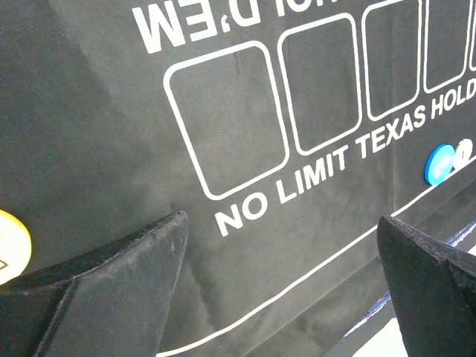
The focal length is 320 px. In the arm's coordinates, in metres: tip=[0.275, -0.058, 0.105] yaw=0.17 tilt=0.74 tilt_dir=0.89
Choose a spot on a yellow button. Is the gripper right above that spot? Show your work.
Yellow button: pixel (3, 238)
Spot straight below the gripper: (208, 164)
Error right in the image: about -0.112 m
Error up in the image: about -0.015 m
Image right, in the arm's axes = (cos(yaw), sin(yaw)) = (cos(0.17), sin(0.17)) = (0.986, 0.169)
Image up, in the arm's axes = (-sin(yaw), cos(yaw)) = (-0.169, 0.986)
Move = error right * image right + error up * image up = -0.112 * (0.986, 0.169) + (-0.015) * (-0.169, 0.986) = (-0.108, -0.034) m
Target = tip + move = (0.275, -0.058) + (-0.108, -0.034) = (0.167, -0.092) m
Length of the move = sqrt((-0.108)^2 + (-0.034)^2) = 0.113 m
Lined up (within 0.02 m)? 0.113 >= 0.02, so no
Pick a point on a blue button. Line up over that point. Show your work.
Blue button: pixel (439, 166)
Spot straight below the gripper: (208, 164)
Error right in the image: about 0.275 m
Error up in the image: about -0.059 m
Image right, in the arm's axes = (cos(yaw), sin(yaw)) = (cos(0.17), sin(0.17)) = (0.986, 0.169)
Image up, in the arm's axes = (-sin(yaw), cos(yaw)) = (-0.169, 0.986)
Move = error right * image right + error up * image up = 0.275 * (0.986, 0.169) + (-0.059) * (-0.169, 0.986) = (0.281, -0.012) m
Target = tip + move = (0.275, -0.058) + (0.281, -0.012) = (0.556, -0.070) m
Length of the move = sqrt(0.281^2 + (-0.012)^2) = 0.281 m
Lined up to begin with (within 0.02 m)? 0.281 >= 0.02, so no
